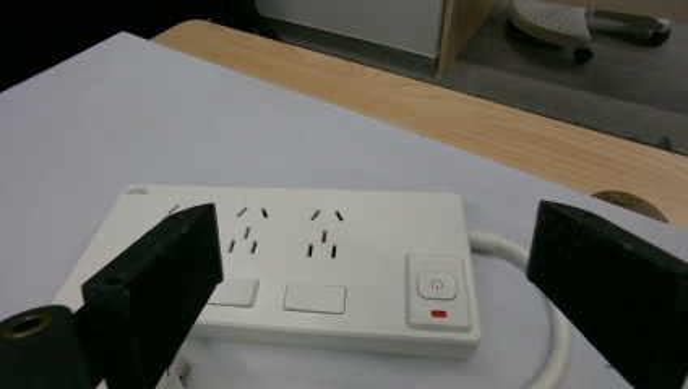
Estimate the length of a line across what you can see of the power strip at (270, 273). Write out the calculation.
Physical span ≈ 8.7 cm
Edge pixels: (265, 343), (277, 189)
Span in the image = √((277 − 265)² + (343 − 189)²) = 154 px
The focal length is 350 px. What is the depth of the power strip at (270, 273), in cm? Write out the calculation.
Distance = focal length × physical span ÷ span in the image = 350 × 8.7 ÷ 154 = 19.8 cm
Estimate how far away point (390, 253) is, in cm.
18.2
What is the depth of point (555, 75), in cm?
133.5
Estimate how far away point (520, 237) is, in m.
0.210
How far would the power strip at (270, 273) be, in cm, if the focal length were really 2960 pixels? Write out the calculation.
Distance = focal length × physical span ÷ span in the image = 2960 × 8.7 ÷ 154 = 167.2 cm
